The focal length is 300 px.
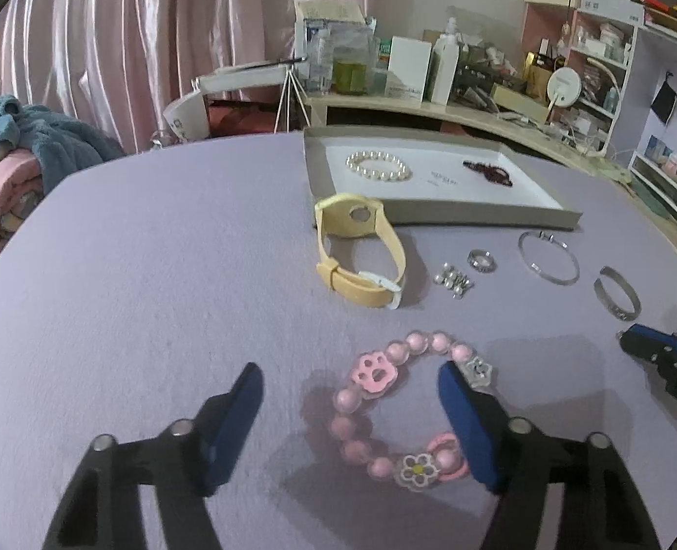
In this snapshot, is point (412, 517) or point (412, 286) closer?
point (412, 517)

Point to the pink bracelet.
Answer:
(404, 408)

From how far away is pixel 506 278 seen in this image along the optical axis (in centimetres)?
20.7

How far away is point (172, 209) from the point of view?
0.259 m

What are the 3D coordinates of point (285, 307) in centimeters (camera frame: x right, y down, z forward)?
(-3.2, 2.0, 17.9)

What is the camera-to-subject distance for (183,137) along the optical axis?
0.547 m

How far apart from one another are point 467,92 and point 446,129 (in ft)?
0.838

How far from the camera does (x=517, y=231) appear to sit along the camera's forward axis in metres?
0.255

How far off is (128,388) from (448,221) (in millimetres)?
267

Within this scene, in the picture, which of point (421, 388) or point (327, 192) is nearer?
point (421, 388)

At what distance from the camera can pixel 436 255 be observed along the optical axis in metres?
0.221

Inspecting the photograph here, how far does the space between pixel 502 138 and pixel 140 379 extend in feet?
2.988

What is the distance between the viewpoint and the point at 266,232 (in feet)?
0.761

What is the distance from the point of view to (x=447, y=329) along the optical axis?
171 mm

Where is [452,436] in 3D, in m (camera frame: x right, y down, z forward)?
(0.051, 0.073, 0.114)

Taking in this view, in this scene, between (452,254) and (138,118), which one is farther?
(138,118)

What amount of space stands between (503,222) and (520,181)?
0.161m

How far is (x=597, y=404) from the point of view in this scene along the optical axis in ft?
0.417
